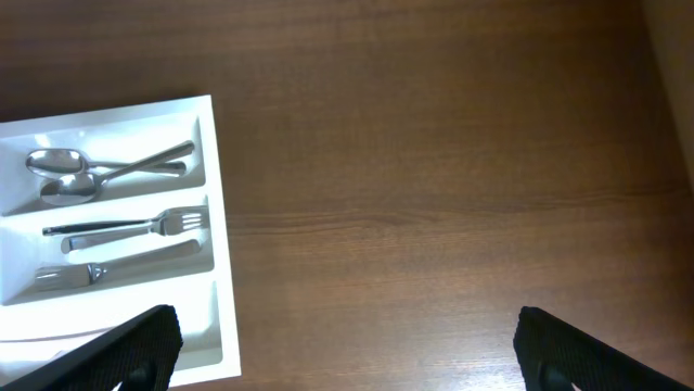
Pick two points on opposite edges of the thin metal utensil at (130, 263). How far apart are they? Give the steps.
True size ≈ 20.5 cm
Edges: (34, 282), (198, 251)
Size in the image = √((198 - 34)² + (282 - 251)²) = 167 px
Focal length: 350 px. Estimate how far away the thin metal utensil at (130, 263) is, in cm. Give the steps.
Distance from the camera = focal length × true size / size in the image = 350 × 20.5 / 167 = 43.0 cm
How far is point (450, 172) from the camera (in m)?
0.493
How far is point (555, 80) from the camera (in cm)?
52.9
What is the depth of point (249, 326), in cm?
44.2
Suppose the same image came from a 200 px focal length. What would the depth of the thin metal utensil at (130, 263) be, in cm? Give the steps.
Distance from the camera = focal length × true size / size in the image = 200 × 20.5 / 167 = 24.6 cm
